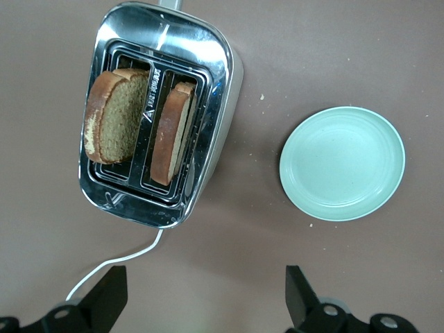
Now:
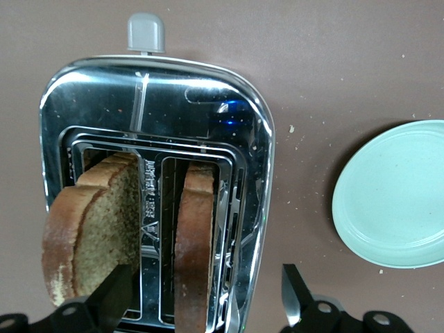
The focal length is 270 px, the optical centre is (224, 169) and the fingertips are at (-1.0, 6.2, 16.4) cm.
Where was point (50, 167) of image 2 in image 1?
[96, 62]
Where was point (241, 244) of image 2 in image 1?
[201, 132]
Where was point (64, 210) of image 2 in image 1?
[105, 80]
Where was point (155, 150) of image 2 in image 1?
[162, 64]
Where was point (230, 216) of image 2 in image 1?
[198, 116]
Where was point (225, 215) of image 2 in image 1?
[194, 115]
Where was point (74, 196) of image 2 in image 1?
[111, 75]
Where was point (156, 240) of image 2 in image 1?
[150, 123]
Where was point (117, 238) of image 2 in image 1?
[126, 120]
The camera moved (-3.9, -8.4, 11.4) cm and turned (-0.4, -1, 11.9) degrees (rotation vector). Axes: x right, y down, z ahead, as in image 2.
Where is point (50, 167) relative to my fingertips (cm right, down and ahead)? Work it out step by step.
Same point in image 1: (96, 62)
Lens distortion: small
Without the rotation = (96, 62) rotated by (0.4, 1, -11.9) degrees = (82, 89)
Shift in y = 89 − 167 = -78 px
Pixels from centre = 89 − 169 = -80 px
Depth = (focal length × move down − pixels from centre × move ahead) / shift = (270 × (-8.4) − (-80) × 11.4) / (-78) = (-2268 − (-912)) / (-78) = -1356 / (-78) = 17.4 cm
Right of the camera ≈ -11.4 cm
Down from the camera ≈ -0.1 cm
Offset = (right, down, depth) − fingertips = (-11.4, -0.1, 17.4) − (-1.0, 6.2, 16.4) = (-10.4, -6.3, 1.0) cm
Between the fingers? no
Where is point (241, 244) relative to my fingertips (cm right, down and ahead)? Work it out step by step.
Same point in image 1: (201, 132)
Lens distortion: small
Without the rotation = (201, 132) rotated by (0.4, 1, -11.9) degrees = (198, 135)
Shift in y = 135 − 244 = -109 px
Pixels from centre = 135 − 169 = -34 px
Depth = (focal length × move down − pixels from centre × move ahead) / shift = (270 × (-8.4) − (-34) × 11.4) / (-109) = (-2268 − (-387.6)) / (-109) = -1880.4 / (-109) = 17.3 cm
Right of the camera = (x − centre x) × depth / focal length = (241 − 224) × 17.3 / 270 = 1.1 cm
Down from the camera = (y − centre y) × depth / focal length = (244 − 169) × 17.3 / 270 = 4.8 cm
Offset = (right, down, depth) − fingertips = (1.1, 4.8, 17.3) − (-1.0, 6.2, 16.4) = (2.1, -1.4, 0.9) cm
Between the fingers? maybe
